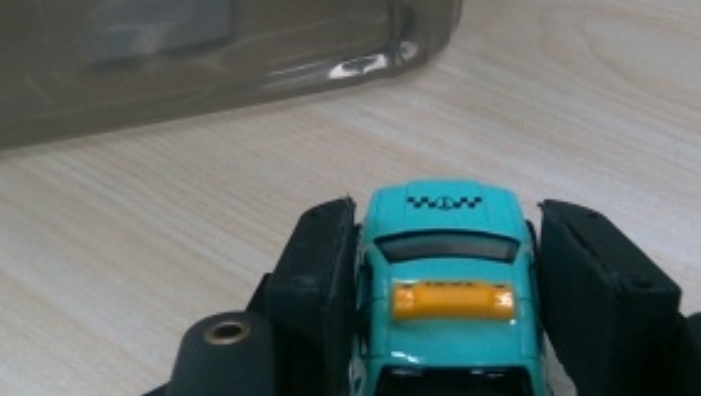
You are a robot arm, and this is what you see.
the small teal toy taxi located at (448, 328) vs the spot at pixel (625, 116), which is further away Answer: the spot at pixel (625, 116)
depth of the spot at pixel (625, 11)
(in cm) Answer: approx. 17 cm
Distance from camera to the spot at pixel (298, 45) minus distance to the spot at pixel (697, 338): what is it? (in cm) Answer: approx. 12 cm
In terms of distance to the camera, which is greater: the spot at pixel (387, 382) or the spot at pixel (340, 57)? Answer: the spot at pixel (340, 57)
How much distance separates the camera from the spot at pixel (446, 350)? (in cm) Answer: approx. 8 cm
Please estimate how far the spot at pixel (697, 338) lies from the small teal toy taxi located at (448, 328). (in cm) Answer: approx. 3 cm
